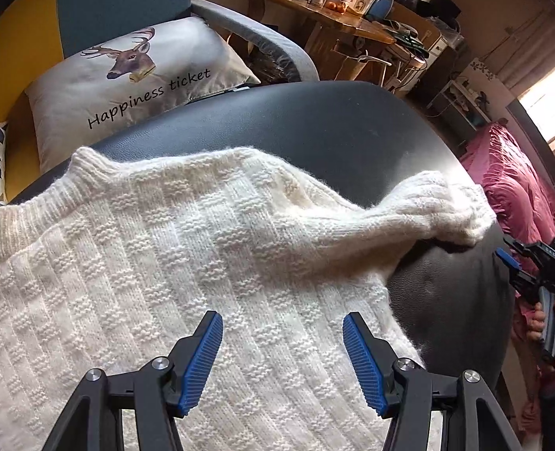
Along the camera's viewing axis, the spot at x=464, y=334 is 19.7 cm out.
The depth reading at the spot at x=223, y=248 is 15.3 cm.
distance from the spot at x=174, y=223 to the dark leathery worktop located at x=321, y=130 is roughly 19.6 cm
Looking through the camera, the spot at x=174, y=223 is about 15.2 cm away.
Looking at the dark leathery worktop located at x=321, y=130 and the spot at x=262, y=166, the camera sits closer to the spot at x=262, y=166.
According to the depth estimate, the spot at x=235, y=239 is 15.6 cm from the camera.
